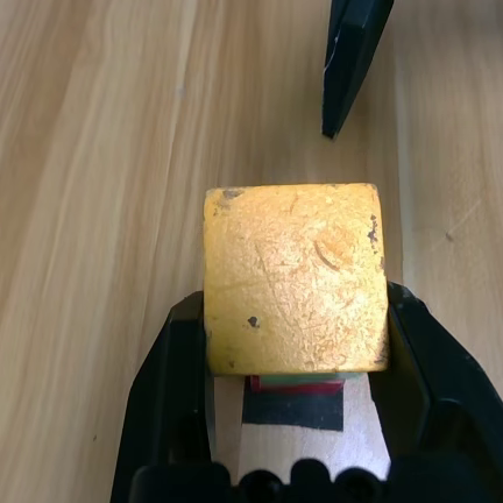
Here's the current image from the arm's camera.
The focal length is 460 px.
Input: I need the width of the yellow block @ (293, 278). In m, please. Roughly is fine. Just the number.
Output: 0.04
